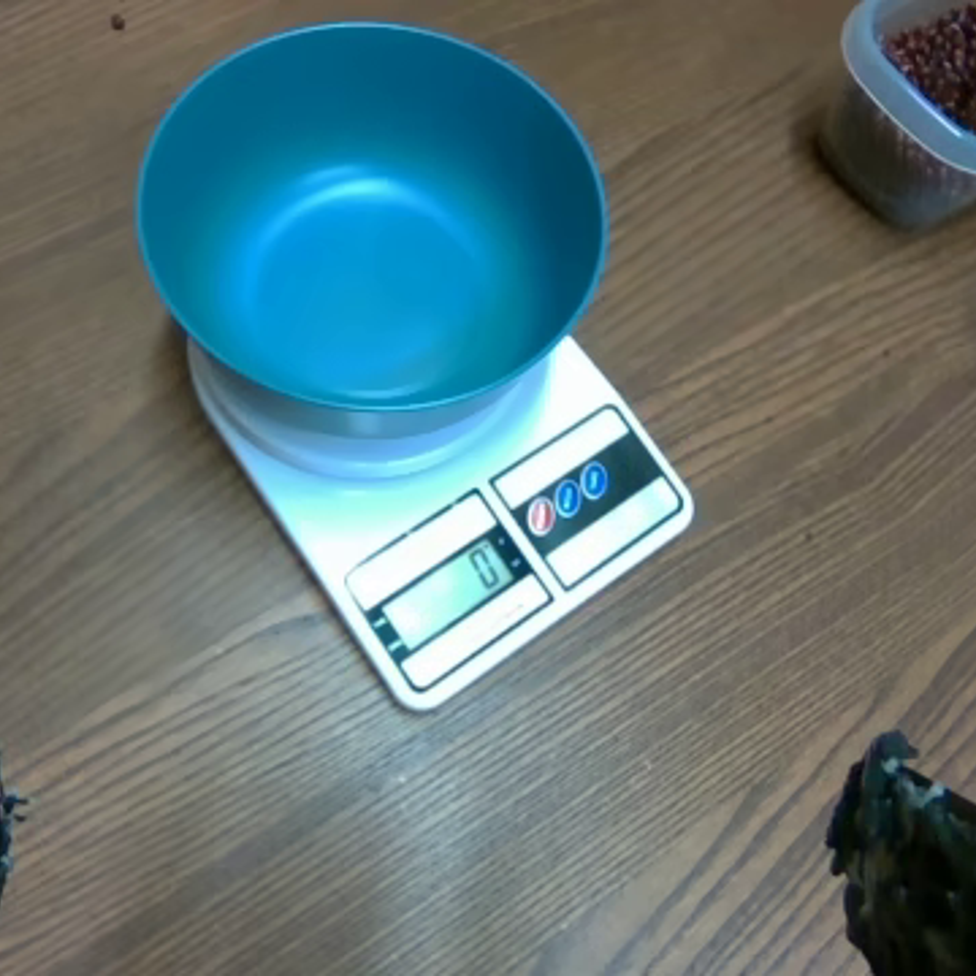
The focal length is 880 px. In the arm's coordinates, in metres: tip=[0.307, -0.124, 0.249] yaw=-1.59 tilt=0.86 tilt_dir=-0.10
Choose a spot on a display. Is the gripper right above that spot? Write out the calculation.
Display: at (470, 578)
Spot straight below the gripper: (369, 840)
Gap right in the image ≈ 0.036 m
Gap up in the image ≈ 0.097 m
Image right, in the arm's axes = (cos(yaw), sin(yaw)) = (cos(-1.59), sin(-1.59)) = (-0.019, -1.000)
Image up, in the arm's axes = (-sin(yaw), cos(yaw)) = (1.000, -0.019)
Move = gap right × image right + gap up × image up = 0.036 × (-0.019, -1.000) + 0.097 × (1.000, -0.019) = (0.096, -0.038) m
New position = tip + move = (0.307, -0.124) + (0.096, -0.038) = (0.403, -0.162) m
Distance to move = √(0.096² + (-0.038)²) = 0.103 m
Lined up (within 0.02 m)? 0.103 ≥ 0.02, so no
